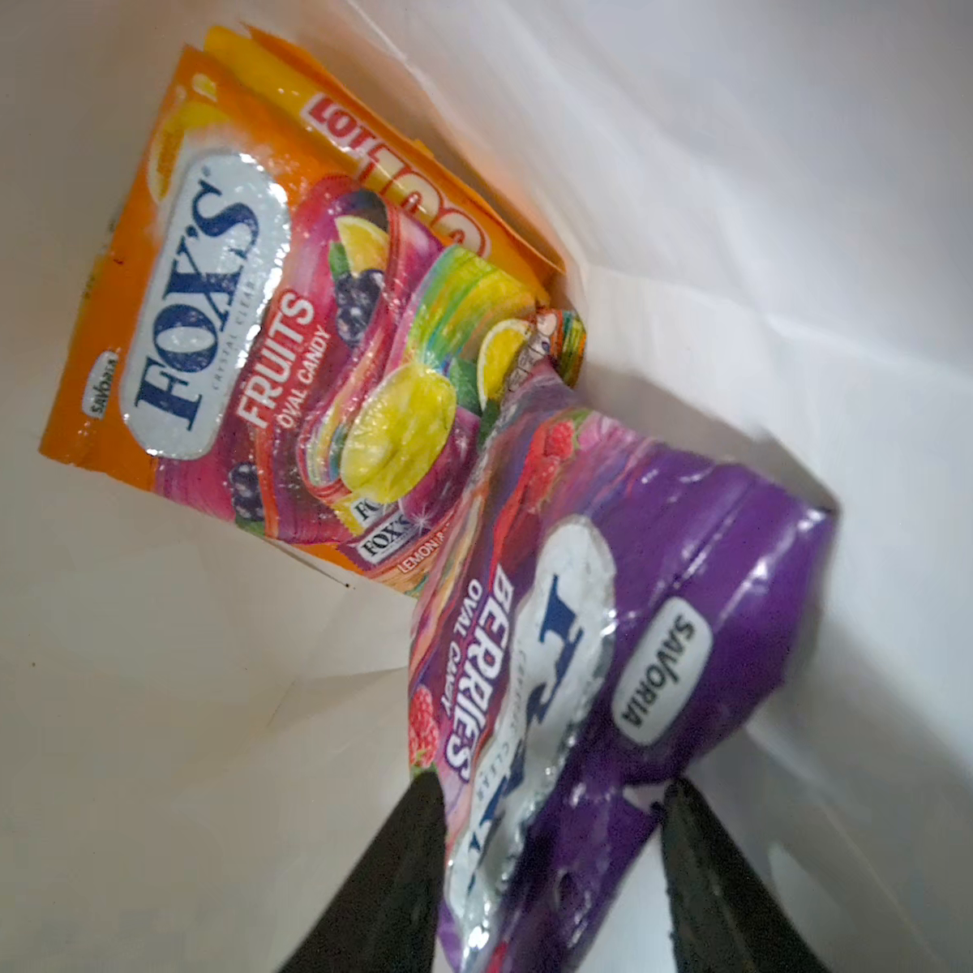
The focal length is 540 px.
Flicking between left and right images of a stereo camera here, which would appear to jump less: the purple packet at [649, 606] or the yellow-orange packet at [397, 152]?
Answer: The yellow-orange packet
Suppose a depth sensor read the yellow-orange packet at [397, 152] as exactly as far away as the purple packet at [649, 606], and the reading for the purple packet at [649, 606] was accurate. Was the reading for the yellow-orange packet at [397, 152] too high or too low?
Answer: Too low
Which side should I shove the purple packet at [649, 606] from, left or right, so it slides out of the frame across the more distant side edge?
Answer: Right
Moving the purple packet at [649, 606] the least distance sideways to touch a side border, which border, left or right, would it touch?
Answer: Right
